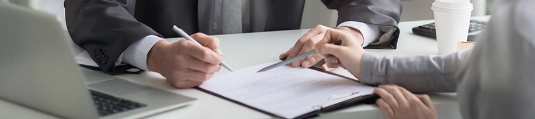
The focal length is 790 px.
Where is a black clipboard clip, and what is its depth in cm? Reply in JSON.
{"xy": [344, 101], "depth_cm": 153.3}
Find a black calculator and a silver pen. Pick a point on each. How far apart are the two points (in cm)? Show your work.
Black calculator: pixel (433, 31), depth ≈ 219.6 cm
Silver pen: pixel (293, 59), depth ≈ 171.5 cm
Offset across the image ≈ 41.2 cm
Depth offset = 219.6 - 171.5 = 48.1 cm
Total distance = √(offset across the image² + depth offset²) = √(41.2² + 48.1²) = 63.3 cm
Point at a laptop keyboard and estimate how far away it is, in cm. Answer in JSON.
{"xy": [112, 104], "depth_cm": 152.1}
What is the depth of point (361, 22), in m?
2.117
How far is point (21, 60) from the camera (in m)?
1.452
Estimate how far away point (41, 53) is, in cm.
139.9
